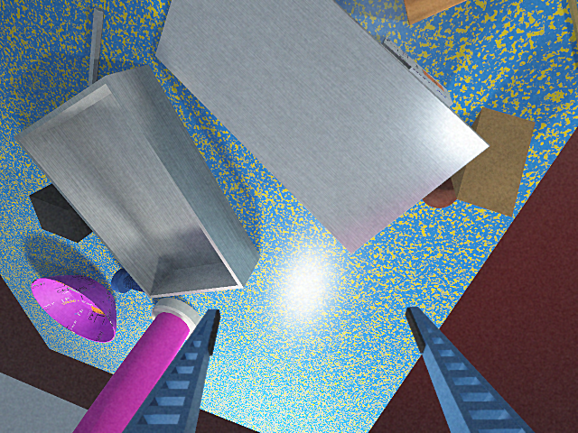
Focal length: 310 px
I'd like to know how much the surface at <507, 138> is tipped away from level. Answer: approximately 47 deg
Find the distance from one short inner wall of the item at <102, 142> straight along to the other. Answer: approximately 9.4 inches
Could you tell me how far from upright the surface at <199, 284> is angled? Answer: approximately 0 deg
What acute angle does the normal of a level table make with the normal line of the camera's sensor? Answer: approximately 38 deg
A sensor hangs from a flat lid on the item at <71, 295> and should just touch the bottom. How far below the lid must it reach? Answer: approximately 1.6 inches
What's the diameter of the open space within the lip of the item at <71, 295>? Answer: approximately 6.6 inches
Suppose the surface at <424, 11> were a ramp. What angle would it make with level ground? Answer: approximately 0 deg
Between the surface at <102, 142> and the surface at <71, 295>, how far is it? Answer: approximately 15.9 inches
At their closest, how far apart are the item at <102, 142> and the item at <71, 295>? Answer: approximately 6.0 inches
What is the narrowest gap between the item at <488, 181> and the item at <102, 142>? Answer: approximately 9.2 inches
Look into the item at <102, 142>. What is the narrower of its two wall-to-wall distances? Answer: approximately 6.2 inches
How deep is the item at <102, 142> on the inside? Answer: approximately 2.0 inches
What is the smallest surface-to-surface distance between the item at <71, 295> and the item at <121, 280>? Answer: approximately 2.1 inches
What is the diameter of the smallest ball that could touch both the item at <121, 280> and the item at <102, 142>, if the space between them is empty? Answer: approximately 1.8 inches
